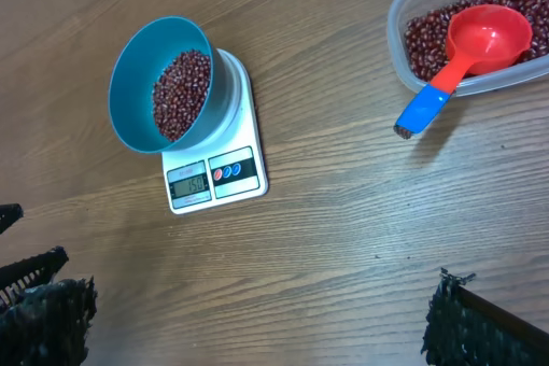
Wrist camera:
Compared with the jaws, the white scale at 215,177 is off to the left.
The scoop at 490,30 lies ahead of the gripper tips, along the gripper axis, by 0.28 m.
Measured from the fingertips, the blue bowl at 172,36 is 0.43 m away.
